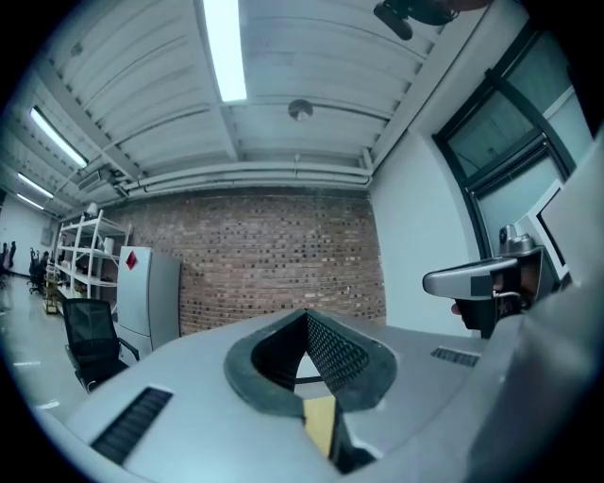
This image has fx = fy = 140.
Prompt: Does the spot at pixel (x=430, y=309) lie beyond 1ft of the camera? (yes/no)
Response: Yes.

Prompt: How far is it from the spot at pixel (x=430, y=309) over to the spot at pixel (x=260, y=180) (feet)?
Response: 7.6

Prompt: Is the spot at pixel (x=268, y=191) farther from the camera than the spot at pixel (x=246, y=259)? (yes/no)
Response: Yes.

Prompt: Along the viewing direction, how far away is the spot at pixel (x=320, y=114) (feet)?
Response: 3.9

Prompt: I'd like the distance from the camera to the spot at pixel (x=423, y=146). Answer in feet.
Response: 3.2

